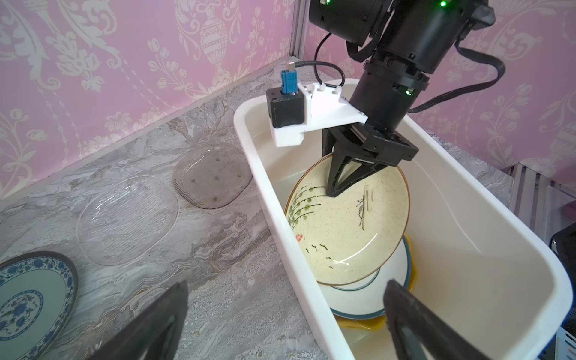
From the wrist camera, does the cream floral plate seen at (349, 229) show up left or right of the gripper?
right

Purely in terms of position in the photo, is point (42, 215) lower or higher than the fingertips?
higher

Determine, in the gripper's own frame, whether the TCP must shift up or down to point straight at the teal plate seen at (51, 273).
down

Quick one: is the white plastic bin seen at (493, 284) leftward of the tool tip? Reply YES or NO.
NO

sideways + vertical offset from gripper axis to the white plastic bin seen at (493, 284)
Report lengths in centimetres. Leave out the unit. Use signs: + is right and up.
[23, -11]

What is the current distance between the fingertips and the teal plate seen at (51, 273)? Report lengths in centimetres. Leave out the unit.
41

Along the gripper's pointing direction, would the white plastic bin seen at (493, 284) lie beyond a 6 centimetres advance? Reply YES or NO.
YES

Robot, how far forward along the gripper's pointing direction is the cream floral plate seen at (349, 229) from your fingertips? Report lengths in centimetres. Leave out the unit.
15

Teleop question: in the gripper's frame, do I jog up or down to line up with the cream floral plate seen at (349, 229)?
down

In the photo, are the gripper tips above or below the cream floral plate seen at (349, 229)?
below

